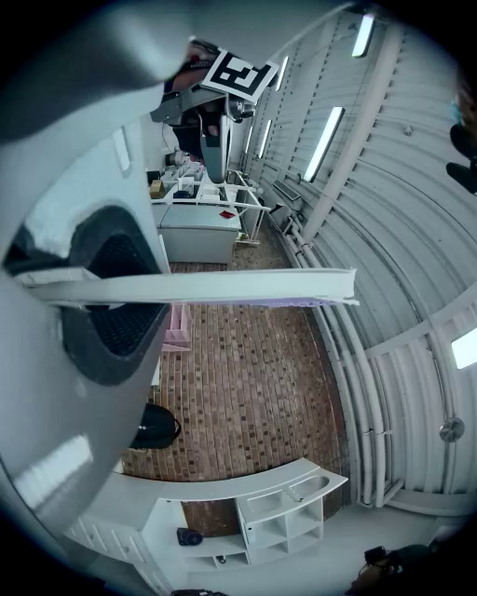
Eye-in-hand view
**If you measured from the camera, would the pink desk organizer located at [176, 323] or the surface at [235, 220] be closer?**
pink desk organizer located at [176, 323]

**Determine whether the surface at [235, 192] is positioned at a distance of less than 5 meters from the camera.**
Yes.

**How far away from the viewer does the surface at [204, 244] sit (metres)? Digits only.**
1.54

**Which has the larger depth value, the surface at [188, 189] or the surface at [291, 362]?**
surface at [188, 189]

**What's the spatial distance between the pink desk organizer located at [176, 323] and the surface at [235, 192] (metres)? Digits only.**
2.18

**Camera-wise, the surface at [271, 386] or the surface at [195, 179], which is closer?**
surface at [271, 386]

